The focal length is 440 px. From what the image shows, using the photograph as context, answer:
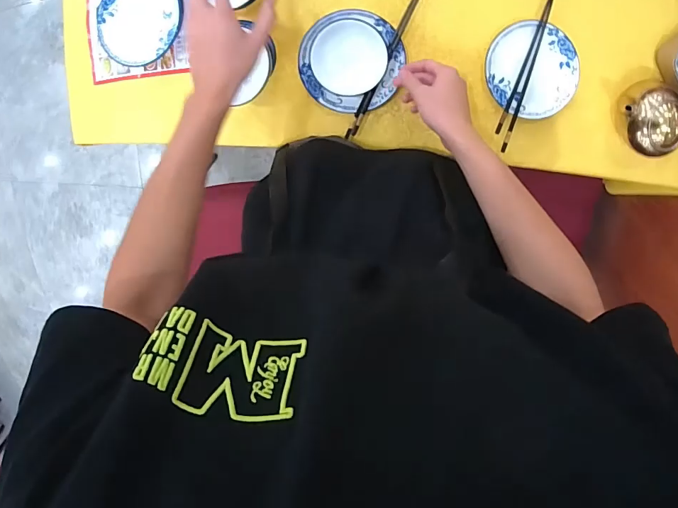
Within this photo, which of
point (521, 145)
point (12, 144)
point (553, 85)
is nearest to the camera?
point (553, 85)

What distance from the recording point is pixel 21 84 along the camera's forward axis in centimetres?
148.3

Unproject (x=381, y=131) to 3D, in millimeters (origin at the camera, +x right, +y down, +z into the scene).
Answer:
(67, -197, 680)

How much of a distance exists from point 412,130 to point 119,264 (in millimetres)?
482

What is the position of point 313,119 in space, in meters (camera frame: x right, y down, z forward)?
(-0.043, -0.215, 0.677)

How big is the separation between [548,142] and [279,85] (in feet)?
1.52

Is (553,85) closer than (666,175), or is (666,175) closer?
(553,85)

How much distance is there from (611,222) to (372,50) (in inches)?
35.90

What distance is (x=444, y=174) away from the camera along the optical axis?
555 millimetres

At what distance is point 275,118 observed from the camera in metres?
0.69

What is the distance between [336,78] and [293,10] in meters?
0.14

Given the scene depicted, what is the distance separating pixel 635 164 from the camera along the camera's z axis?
666mm

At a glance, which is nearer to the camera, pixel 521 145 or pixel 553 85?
pixel 553 85

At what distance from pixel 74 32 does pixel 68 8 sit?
0.175 ft

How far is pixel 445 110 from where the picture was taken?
0.51 meters

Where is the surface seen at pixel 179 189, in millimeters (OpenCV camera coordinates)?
(-159, -62, 410)

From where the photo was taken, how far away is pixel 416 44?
61.0 centimetres

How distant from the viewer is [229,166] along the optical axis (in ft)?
4.99

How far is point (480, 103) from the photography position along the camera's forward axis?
636mm

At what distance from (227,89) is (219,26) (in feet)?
0.24

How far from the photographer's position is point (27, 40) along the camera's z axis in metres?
1.37

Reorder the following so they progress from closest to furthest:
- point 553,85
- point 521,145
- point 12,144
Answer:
point 553,85
point 521,145
point 12,144
